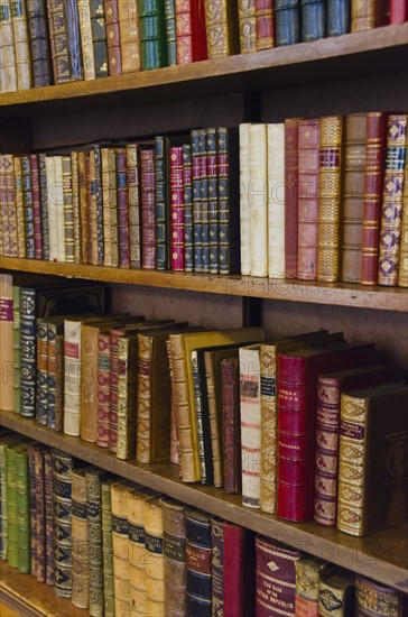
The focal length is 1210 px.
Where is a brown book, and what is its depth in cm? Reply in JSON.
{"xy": [352, 196], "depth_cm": 159.7}
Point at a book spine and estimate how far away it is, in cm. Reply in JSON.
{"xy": [372, 196], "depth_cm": 156.0}
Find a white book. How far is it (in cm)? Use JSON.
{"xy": [276, 201], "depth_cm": 167.7}
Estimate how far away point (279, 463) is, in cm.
168.3
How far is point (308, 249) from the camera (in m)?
1.649
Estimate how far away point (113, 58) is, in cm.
183.5
